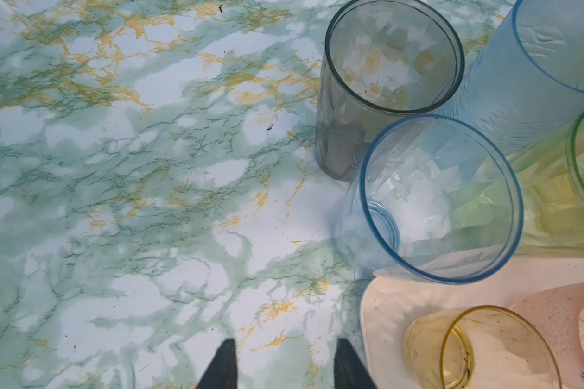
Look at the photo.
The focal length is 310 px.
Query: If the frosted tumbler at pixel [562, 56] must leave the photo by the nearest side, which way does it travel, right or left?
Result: Right
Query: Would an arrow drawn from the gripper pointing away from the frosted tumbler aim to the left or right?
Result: Left
